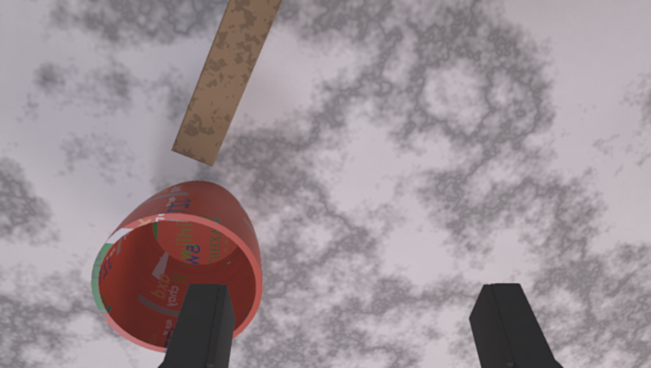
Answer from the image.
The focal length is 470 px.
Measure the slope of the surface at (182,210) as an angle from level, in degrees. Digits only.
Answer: 90
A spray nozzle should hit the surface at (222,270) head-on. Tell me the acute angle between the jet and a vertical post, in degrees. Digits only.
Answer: 75
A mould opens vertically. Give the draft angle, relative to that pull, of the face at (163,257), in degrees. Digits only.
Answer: 17
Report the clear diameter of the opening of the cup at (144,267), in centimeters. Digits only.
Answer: 5.6
